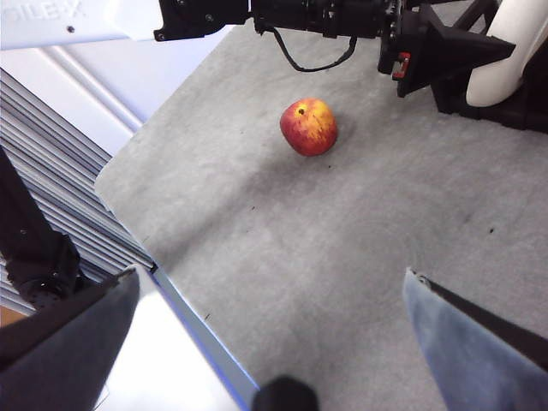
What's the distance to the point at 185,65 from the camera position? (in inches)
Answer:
About 59.5 in
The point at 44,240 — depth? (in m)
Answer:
About 0.451 m
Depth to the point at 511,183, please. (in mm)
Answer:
About 373 mm
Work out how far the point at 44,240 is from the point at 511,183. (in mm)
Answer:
About 506 mm
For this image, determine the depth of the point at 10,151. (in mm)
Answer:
About 1289 mm
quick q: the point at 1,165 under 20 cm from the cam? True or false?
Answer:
False
